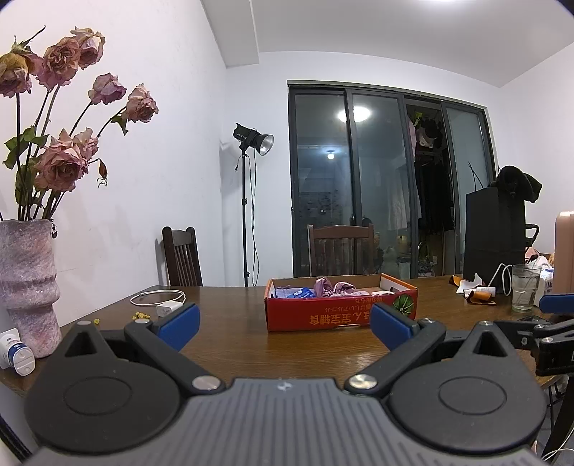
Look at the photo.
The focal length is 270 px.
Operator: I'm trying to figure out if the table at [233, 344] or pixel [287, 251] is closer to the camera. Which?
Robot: the table at [233, 344]
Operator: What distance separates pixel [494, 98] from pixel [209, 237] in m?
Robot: 3.56 meters
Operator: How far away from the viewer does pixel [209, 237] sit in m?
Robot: 1.87 meters
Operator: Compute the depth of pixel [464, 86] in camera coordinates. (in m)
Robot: 2.17 meters
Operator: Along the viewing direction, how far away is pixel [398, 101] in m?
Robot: 2.32 meters
